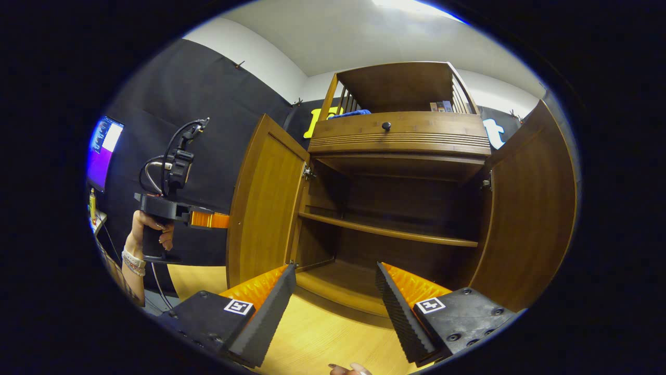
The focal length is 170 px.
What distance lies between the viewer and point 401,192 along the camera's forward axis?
0.730 meters

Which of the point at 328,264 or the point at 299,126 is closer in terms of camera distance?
the point at 328,264

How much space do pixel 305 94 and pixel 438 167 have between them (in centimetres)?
212.3

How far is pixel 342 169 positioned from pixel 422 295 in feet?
2.161

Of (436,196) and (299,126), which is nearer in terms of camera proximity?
(436,196)

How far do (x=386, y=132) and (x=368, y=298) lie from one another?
24.20 inches

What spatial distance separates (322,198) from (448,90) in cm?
88.0

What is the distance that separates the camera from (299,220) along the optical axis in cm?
54.6

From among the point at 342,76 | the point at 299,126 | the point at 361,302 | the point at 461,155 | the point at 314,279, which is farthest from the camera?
the point at 299,126

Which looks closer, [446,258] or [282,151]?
[282,151]

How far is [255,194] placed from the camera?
36.0 cm

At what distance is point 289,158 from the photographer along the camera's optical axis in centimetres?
46.3

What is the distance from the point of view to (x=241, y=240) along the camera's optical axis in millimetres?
319

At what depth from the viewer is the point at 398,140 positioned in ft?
1.329

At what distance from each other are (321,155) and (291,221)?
0.262m

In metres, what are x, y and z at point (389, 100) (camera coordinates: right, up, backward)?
(0.323, 0.605, -0.807)

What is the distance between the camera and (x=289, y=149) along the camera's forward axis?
45.7cm

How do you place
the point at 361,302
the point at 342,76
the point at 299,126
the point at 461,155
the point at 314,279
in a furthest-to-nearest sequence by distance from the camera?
the point at 299,126 > the point at 342,76 > the point at 314,279 > the point at 361,302 > the point at 461,155

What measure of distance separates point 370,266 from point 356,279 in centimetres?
14.1

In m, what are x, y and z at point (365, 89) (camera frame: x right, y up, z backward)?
(0.171, 0.650, -0.761)

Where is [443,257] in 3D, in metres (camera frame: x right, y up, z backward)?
(0.488, -0.336, -0.579)

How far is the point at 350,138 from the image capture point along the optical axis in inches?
19.11

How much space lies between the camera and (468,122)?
0.306 metres
